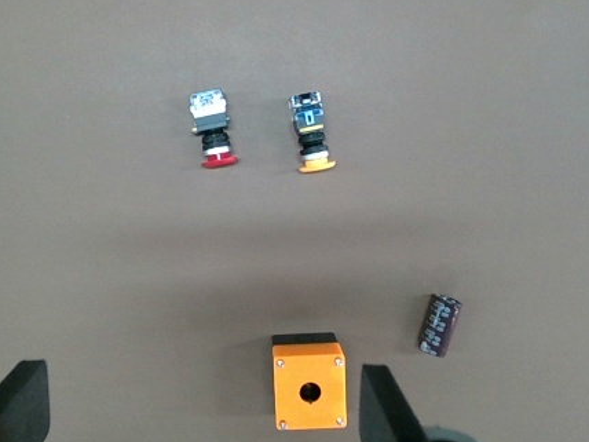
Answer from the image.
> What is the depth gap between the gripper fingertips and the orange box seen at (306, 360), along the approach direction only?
14.0 in
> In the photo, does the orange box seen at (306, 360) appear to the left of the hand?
no
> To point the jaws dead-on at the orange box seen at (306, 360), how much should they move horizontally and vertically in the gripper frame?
right by 3.0 in, then down by 6.3 in
